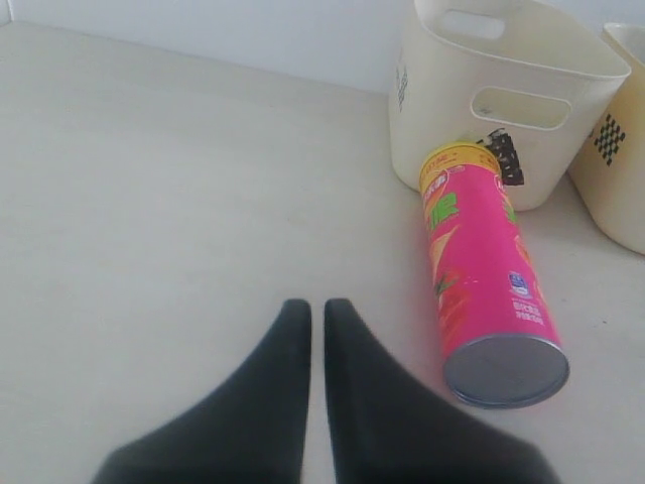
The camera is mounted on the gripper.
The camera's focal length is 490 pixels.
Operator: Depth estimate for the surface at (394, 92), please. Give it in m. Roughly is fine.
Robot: It's 0.55 m away.
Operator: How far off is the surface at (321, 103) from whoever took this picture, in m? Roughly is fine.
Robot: 0.61 m, roughly.
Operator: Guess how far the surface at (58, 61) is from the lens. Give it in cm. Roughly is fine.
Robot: Approximately 58 cm.
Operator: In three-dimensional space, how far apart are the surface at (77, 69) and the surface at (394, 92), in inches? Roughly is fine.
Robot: ~14 in
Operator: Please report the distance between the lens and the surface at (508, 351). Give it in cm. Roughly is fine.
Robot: About 27 cm.
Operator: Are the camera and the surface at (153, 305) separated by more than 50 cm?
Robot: no
